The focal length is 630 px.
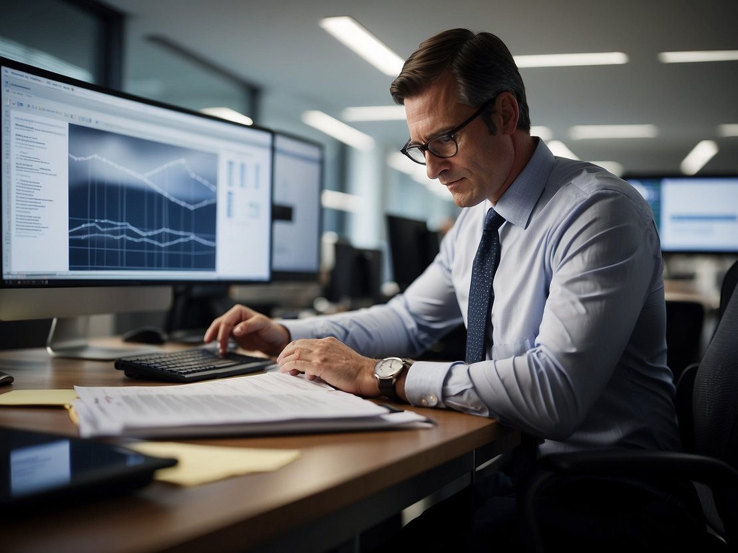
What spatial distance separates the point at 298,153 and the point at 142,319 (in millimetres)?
978

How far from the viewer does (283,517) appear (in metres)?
0.52

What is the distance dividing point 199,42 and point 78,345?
438 cm

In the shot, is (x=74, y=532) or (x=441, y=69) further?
(x=441, y=69)

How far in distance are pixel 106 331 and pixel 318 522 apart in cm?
173

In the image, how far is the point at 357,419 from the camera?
2.58 ft

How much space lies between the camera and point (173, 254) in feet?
4.76

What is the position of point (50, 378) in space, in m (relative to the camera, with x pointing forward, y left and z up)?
(1.12, 0.57, -0.18)

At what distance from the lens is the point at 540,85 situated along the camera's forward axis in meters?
6.10

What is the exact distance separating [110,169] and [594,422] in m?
1.04

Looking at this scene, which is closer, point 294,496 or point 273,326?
point 294,496

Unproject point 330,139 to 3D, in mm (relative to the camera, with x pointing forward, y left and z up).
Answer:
(8283, 512, 1812)

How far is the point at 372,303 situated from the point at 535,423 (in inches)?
88.6

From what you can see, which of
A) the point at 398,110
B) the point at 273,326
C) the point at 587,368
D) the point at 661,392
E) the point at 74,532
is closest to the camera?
the point at 74,532

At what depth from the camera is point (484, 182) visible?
118cm

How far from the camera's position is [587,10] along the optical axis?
434cm

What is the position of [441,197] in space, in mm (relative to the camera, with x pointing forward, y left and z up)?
(13748, -1591, 1745)

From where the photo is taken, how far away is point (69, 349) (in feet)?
4.79

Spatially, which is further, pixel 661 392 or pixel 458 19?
pixel 458 19

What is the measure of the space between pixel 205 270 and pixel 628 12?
4028mm

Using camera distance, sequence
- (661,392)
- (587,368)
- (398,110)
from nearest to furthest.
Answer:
(587,368) < (661,392) < (398,110)

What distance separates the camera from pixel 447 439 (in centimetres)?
76

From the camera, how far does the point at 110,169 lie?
1.29 metres
